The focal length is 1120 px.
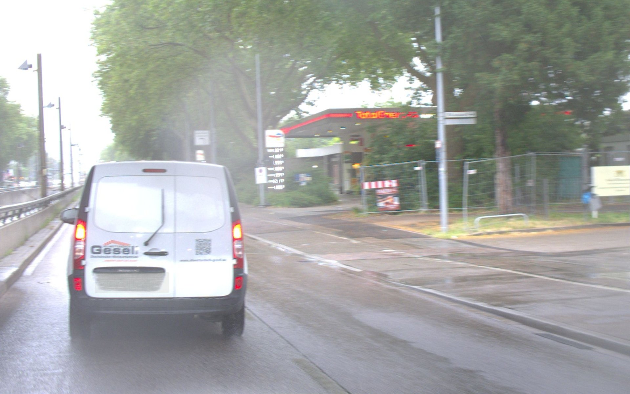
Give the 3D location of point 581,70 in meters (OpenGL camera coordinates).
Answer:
(7.01, 3.18, -29.37)

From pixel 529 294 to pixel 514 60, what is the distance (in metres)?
14.5

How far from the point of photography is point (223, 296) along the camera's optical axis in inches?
410

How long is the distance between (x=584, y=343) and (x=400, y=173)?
32.5 m

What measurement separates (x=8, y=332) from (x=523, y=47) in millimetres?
22735

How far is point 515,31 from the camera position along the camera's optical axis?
29.2 metres

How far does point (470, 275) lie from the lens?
63.1 feet

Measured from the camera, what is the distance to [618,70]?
30.3 metres

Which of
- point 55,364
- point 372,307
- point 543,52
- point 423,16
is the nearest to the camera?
point 55,364

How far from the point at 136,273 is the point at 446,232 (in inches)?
855

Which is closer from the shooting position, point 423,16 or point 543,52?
point 543,52

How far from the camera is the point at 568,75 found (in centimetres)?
3287

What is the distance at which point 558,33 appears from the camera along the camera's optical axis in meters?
29.0

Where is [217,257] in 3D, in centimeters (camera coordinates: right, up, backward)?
(-88, -59, -1042)

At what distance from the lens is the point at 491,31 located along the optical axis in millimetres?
29774

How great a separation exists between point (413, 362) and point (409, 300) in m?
5.46

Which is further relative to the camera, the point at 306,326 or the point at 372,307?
the point at 372,307

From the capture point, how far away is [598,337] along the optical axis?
36.6 ft

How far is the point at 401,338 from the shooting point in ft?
38.4

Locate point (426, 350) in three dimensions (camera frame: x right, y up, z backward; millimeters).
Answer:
(1086, -1494, -10760)

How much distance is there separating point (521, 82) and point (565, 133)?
1975 centimetres

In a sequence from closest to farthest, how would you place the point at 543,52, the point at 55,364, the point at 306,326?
the point at 55,364
the point at 306,326
the point at 543,52

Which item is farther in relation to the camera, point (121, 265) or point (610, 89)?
point (610, 89)
